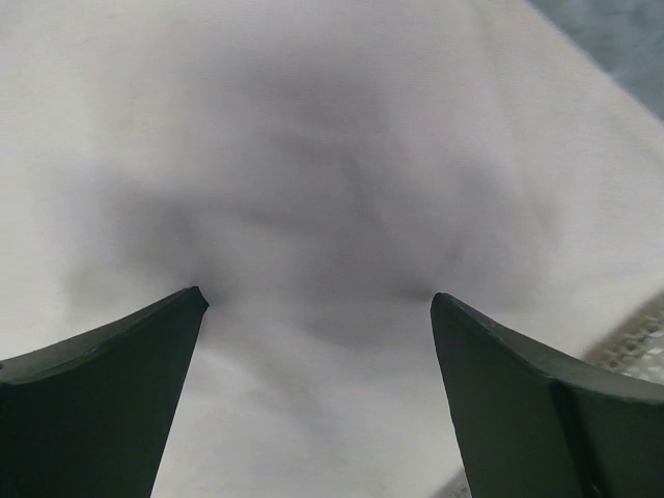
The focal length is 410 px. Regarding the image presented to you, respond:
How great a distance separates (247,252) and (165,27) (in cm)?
7.3

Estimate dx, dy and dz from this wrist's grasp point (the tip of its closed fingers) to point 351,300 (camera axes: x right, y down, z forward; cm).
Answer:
(1.4, 0.1, 0.9)

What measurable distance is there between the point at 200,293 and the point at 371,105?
0.090 meters

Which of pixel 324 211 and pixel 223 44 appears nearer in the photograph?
pixel 223 44

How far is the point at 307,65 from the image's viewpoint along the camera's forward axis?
119mm

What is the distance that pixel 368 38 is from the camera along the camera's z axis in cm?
11.7

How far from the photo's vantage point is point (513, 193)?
143 millimetres

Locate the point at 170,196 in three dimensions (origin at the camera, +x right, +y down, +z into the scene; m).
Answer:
(-0.053, -0.018, 0.134)

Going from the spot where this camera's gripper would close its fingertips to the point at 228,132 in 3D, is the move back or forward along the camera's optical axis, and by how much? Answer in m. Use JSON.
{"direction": "back", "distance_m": 0.024}

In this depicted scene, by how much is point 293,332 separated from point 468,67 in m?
0.113

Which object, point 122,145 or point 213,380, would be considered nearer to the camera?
point 122,145

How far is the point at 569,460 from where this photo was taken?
0.063m

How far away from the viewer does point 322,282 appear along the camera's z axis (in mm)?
153

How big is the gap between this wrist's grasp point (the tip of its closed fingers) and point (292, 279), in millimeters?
11

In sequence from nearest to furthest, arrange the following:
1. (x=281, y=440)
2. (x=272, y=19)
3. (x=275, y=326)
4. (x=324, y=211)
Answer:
(x=272, y=19), (x=324, y=211), (x=275, y=326), (x=281, y=440)

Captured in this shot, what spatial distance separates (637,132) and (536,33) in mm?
52

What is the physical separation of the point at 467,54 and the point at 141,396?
133 millimetres

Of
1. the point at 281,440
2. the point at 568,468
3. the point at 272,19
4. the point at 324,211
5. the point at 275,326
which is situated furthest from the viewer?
the point at 281,440

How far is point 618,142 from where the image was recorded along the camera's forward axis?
138 mm

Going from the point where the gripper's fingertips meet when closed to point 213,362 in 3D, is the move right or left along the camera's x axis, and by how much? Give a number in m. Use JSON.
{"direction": "left", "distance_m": 0.043}

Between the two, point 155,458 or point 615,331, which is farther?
point 615,331

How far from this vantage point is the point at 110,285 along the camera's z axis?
0.483 ft

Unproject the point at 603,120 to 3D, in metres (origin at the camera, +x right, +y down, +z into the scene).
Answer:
(0.091, -0.044, 0.134)

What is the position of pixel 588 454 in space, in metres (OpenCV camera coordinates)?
(0.038, 0.030, 0.059)

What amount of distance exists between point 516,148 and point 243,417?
0.157 meters

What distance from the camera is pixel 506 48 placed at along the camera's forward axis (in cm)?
12.1

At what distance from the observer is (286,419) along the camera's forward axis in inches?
7.33
